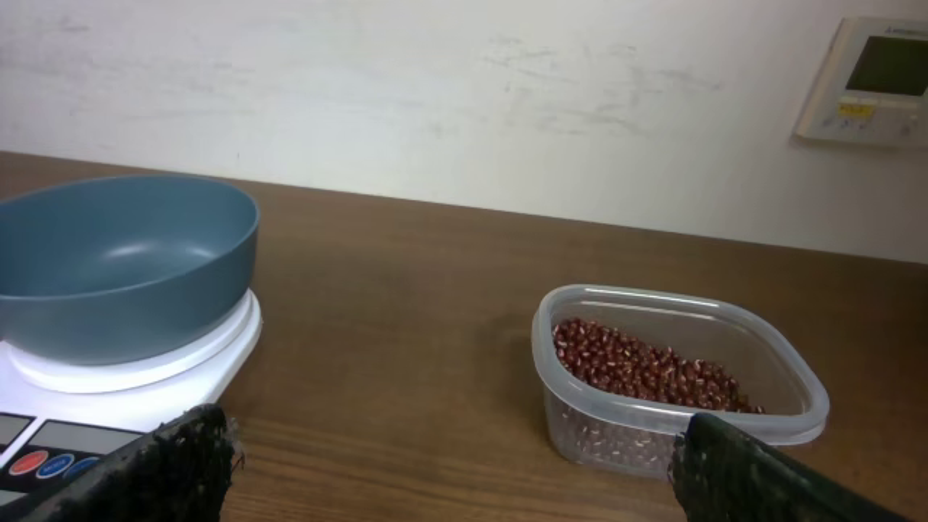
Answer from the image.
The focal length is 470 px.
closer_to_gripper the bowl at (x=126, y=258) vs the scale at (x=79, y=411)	The scale
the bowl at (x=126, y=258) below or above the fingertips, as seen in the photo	Above
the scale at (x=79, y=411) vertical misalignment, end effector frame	Down by 11.8 cm
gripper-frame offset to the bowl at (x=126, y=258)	Left by 26.0 cm, then down by 7.8 cm, then forward by 25.5 cm
